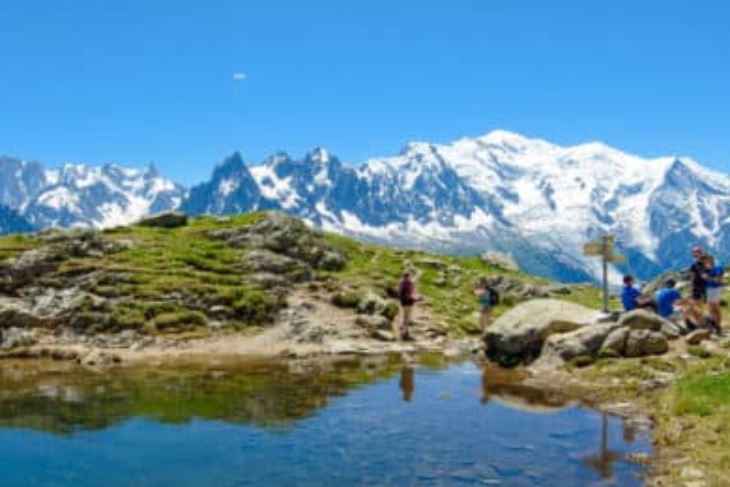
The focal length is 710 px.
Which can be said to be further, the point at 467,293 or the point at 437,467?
the point at 467,293

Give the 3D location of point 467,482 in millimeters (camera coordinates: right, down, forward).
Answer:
(2596, 6359, 19171)

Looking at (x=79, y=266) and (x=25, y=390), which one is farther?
(x=79, y=266)

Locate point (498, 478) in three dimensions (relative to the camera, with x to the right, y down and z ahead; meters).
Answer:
(3.47, 6.34, 19.58)

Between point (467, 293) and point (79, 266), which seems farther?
point (467, 293)

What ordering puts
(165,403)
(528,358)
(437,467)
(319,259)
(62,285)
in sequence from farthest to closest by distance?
(319,259) > (62,285) > (528,358) > (165,403) > (437,467)

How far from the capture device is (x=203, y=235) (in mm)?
65354

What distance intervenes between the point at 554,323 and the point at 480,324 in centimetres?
1237

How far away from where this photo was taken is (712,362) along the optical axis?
32257mm

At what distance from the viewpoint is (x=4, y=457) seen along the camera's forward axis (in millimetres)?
20392

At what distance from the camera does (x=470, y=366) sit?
1600 inches

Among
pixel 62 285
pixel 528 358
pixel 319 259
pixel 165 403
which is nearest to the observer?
pixel 165 403

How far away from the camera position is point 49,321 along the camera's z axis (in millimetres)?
44852

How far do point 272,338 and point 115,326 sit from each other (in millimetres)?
10769

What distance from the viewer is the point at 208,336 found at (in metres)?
46.6

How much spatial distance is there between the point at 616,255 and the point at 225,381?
2293cm

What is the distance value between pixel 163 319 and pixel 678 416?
1270 inches

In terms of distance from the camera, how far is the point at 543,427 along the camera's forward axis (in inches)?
1003

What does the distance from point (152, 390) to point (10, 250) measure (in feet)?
91.7

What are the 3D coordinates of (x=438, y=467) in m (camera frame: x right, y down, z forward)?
(2.01, 6.41, 20.51)

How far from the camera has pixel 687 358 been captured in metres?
34.0

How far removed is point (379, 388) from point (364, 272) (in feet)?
105

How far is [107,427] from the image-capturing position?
2482cm
